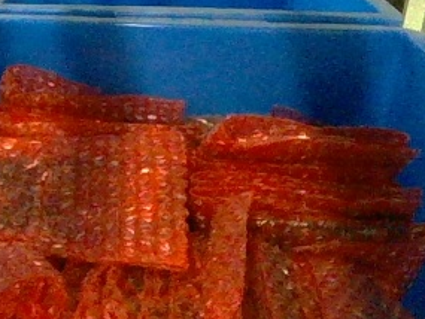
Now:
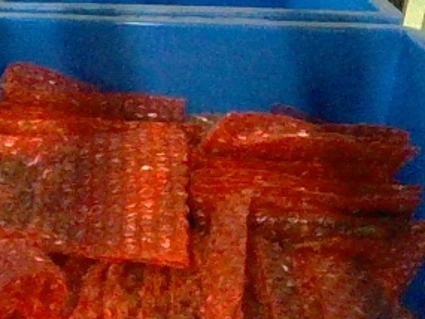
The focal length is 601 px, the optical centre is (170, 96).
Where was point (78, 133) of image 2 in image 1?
[77, 135]
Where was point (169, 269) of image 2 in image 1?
[168, 272]
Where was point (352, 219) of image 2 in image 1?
[353, 222]
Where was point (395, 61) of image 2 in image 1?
[395, 63]
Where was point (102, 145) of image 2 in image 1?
[100, 147]
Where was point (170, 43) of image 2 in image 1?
[170, 45]
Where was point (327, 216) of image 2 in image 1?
[327, 219]
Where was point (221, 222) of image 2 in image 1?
[220, 226]
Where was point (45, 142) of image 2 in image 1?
[44, 144]
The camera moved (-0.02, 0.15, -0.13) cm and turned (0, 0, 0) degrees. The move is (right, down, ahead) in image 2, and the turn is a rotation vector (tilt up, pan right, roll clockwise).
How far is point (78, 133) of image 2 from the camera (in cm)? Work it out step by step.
In image 1: (77, 135)
Lens distortion: small
With the camera's turn undone = (77, 135) rotated by (0, 0, 0) degrees = (77, 135)
Shift in y = 135 - 133 = 2 px, too small to triangulate
Estimated depth: about 41.3 cm
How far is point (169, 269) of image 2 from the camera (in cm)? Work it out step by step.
In image 1: (168, 272)
Lens distortion: small
With the camera's turn undone = (168, 272) rotated by (0, 0, 0) degrees = (168, 272)
Shift in y = 272 - 269 = 3 px, too small to triangulate
Estimated depth: about 31.1 cm
